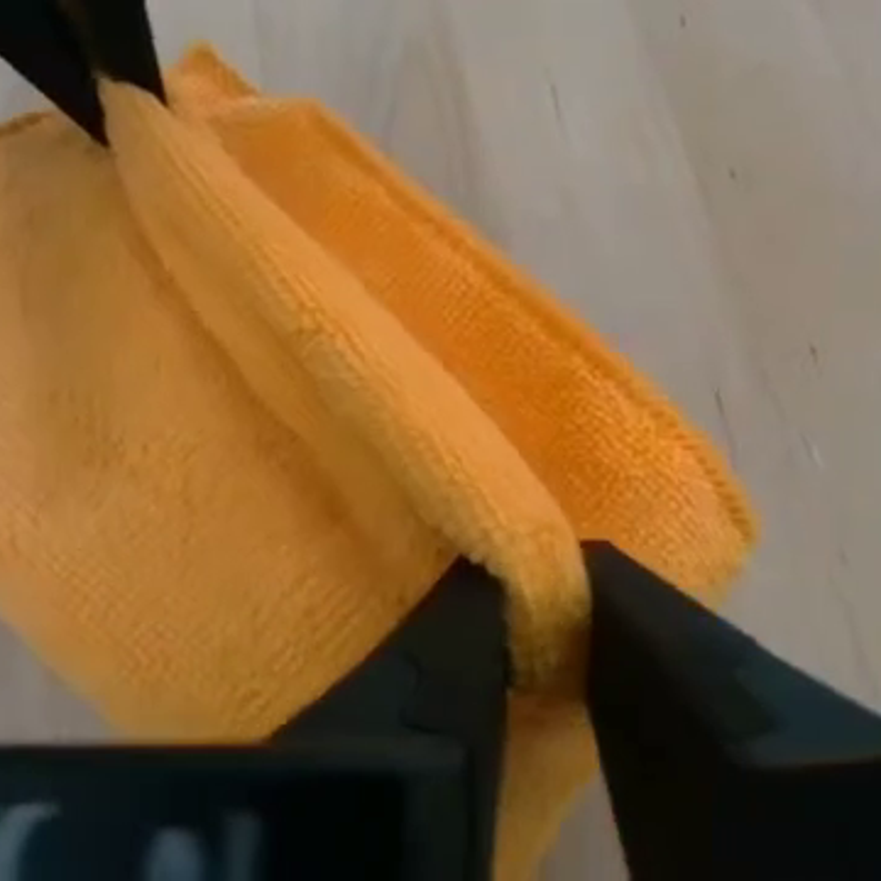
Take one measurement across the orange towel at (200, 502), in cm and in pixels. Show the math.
Actual span ≈ 10.0 cm
Edge pixels: (59, 671), (444, 213)
Span in pixels = sqrt((444 - 59)^2 + (671 - 213)^2) = 598 px
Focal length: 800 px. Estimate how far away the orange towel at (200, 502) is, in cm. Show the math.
Distance from the camera = focal length * actual span / span in pixels = 800 * 10.0 / 598 = 13.4 cm
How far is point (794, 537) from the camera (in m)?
0.149
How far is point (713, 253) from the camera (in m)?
0.170
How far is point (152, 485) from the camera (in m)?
0.130
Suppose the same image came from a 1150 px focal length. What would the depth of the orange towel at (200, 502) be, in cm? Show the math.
Distance from the camera = focal length * actual span / span in pixels = 1150 * 10.0 / 598 = 19.2 cm
